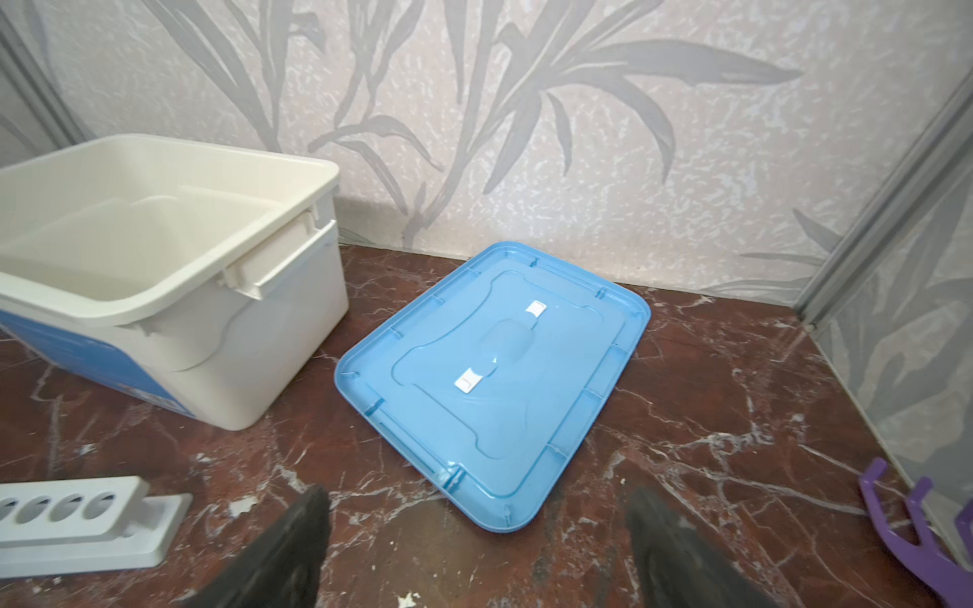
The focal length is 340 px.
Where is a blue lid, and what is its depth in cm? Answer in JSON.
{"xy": [506, 379], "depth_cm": 37.1}
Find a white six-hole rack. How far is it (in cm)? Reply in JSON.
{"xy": [74, 518], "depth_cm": 23.3}
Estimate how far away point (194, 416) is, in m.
0.322
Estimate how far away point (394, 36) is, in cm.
41.6
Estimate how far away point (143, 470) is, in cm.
30.7
